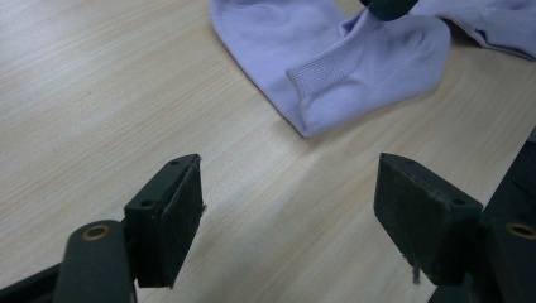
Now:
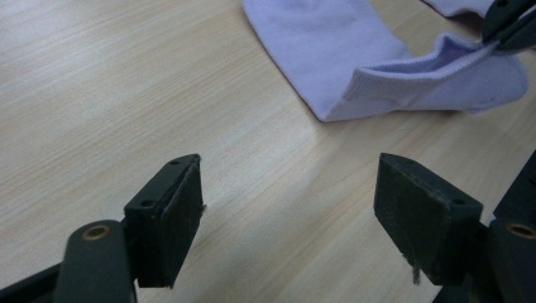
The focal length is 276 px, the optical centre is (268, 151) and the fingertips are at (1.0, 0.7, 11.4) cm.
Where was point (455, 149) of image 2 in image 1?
[437, 159]
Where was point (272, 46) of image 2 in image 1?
[247, 63]
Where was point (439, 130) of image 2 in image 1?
[418, 142]
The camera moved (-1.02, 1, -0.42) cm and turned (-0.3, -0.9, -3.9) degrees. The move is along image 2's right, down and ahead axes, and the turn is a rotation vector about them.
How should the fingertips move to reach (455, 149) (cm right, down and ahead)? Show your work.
Match in image 1: (437, 159)
Lens distortion: small
With the camera's turn undone = (437, 159) rotated by (0.3, 0.9, 3.9) degrees = (442, 169)
Shift in y = 169 − 149 = 20 px
Pixels from centre = 169 − 151 = 18 px
Depth = (focal length × move down − pixels from centre × move ahead) / shift = (276 × 1 − 18 × (-0.42)) / 20 = (276 − (-7.56)) / 20 = 283.56 / 20 = 14.2 cm
Right of the camera = (x − centre x) × depth / focal length = (455 − 268) × 14.2 / 276 = 9.6 cm
Down from the camera = (y − centre y) × depth / focal length = (149 − 151) × 14.2 / 276 = -0.1 cm
Offset = (right, down, depth) − fingertips = (9.6, -0.1, 14.2) − (1.0, 0.7, 11.4) = (8.6, -0.8, 2.8) cm
Between the fingers? no
